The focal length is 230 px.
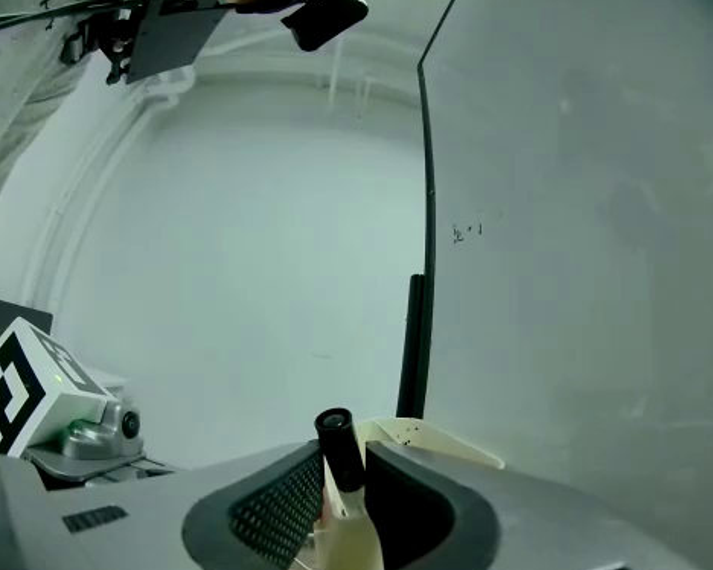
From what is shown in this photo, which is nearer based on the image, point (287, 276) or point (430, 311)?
point (430, 311)

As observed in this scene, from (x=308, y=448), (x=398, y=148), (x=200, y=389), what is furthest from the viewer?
(x=398, y=148)

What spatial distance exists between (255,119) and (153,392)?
206.1 cm

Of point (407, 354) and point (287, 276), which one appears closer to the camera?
point (407, 354)

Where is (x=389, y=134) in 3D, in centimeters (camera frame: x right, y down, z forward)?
(27.3, -121.9, 175.6)

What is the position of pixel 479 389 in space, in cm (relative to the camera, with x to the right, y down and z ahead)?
(9.5, 7.6, 15.4)

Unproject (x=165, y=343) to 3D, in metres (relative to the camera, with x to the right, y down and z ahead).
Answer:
(-1.083, 0.297, 1.032)

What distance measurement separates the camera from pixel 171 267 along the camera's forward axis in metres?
1.16

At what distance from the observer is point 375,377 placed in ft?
3.96

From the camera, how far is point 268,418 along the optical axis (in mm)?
1036

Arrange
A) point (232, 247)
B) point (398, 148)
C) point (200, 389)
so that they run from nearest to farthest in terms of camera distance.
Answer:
1. point (200, 389)
2. point (232, 247)
3. point (398, 148)

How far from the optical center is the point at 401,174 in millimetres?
1644

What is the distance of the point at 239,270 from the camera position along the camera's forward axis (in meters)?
1.24

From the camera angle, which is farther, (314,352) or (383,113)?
(383,113)

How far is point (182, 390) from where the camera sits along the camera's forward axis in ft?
3.21

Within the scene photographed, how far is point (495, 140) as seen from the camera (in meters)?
0.19

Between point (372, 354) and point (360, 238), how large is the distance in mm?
700

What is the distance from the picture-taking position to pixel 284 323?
1199 mm

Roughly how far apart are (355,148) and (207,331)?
159.6 centimetres

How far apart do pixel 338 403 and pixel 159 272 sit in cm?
133.3

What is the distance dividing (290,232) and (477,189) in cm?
127.4

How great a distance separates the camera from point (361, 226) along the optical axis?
145.6cm

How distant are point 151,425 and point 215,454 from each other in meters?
0.43
